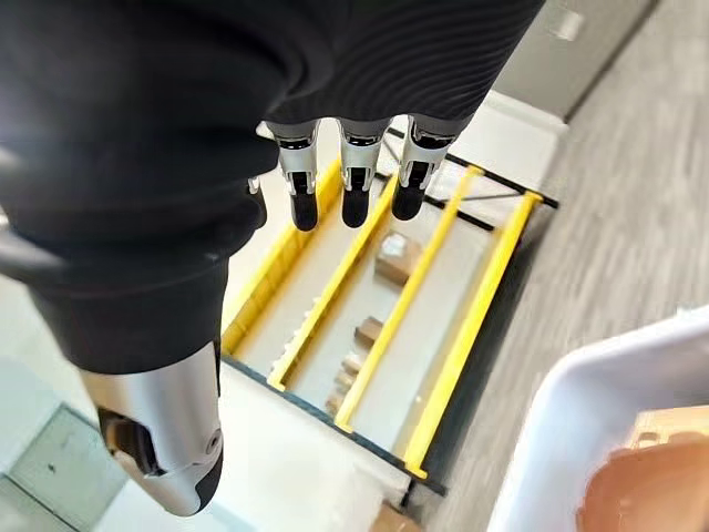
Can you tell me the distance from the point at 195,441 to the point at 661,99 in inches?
71.53

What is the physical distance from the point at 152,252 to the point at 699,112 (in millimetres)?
1508

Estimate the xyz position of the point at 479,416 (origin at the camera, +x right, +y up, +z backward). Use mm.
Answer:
(564, -531, -1400)

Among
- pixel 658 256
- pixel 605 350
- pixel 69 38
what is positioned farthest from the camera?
pixel 658 256

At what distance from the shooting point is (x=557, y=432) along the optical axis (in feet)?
0.924

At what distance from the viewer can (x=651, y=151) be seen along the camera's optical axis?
1.153 meters

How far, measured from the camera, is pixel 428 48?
0.072m

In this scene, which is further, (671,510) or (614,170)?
(614,170)

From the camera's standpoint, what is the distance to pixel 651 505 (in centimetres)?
19.9

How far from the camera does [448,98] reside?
0.090 metres

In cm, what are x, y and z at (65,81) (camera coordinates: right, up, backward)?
(-3.5, 2.6, -4.4)

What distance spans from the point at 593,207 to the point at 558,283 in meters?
0.335

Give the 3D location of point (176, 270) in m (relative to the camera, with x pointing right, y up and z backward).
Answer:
(-0.029, 0.002, -0.064)

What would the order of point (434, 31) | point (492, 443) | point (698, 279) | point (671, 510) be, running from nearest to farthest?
point (434, 31) < point (671, 510) < point (698, 279) < point (492, 443)

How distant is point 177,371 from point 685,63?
185.8cm

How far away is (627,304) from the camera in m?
0.914

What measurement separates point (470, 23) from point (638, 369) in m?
0.278

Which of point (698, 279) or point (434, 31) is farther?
point (698, 279)

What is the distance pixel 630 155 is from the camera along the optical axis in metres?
1.276

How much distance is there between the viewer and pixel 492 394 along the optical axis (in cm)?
138.8

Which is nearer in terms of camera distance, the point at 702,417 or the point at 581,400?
the point at 702,417

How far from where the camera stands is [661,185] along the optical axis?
1011 millimetres
